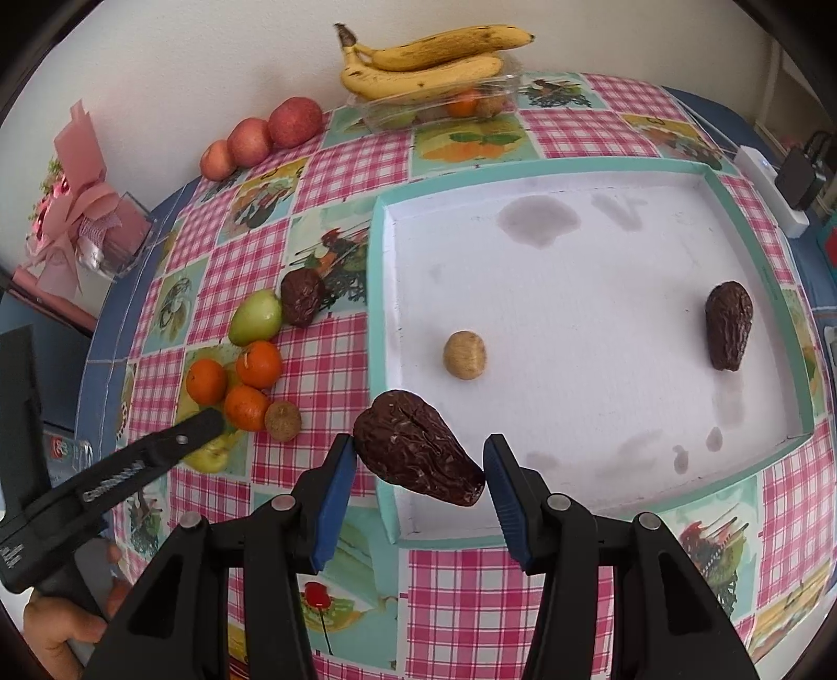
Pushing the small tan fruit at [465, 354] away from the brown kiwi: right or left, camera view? right
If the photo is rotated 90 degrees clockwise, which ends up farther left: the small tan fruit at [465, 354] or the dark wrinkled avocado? the dark wrinkled avocado
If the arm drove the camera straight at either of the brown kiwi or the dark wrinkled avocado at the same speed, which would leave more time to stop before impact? the brown kiwi
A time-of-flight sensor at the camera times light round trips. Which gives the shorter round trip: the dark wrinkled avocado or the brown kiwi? the dark wrinkled avocado
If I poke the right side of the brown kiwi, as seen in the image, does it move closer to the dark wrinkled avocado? no
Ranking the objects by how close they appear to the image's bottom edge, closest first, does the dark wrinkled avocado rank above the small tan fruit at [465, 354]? yes
